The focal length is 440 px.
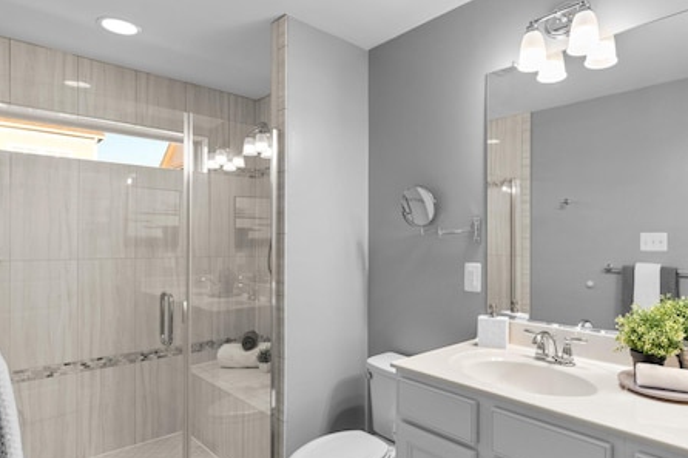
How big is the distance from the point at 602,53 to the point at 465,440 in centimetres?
141

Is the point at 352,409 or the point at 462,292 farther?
the point at 352,409

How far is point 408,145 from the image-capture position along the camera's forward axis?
227 centimetres

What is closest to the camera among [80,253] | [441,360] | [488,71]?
[441,360]

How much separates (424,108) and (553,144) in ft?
2.33

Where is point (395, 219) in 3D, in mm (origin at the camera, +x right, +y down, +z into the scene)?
(286, -47, 2338)

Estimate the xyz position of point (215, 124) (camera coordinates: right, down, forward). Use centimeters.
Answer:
(-62, -51, 228)

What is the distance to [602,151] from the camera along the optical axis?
1.53 meters

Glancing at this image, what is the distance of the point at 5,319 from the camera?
2.15 m

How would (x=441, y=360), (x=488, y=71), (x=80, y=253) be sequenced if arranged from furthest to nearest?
(x=80, y=253), (x=488, y=71), (x=441, y=360)

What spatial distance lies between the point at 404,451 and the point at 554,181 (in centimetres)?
116

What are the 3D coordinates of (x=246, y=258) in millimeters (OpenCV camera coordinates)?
(-472, 149, 2268)

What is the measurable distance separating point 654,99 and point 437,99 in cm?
96

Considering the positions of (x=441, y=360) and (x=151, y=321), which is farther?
(x=151, y=321)

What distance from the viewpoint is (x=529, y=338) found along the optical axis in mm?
1716

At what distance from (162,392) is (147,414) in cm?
20

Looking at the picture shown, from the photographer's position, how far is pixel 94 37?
2.53m

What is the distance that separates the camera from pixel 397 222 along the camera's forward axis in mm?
2329

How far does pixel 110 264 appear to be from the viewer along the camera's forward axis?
2.29m

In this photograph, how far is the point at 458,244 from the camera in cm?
203

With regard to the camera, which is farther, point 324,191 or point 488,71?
point 324,191

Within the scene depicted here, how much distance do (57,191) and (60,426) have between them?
1.15 metres

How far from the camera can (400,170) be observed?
2312 millimetres
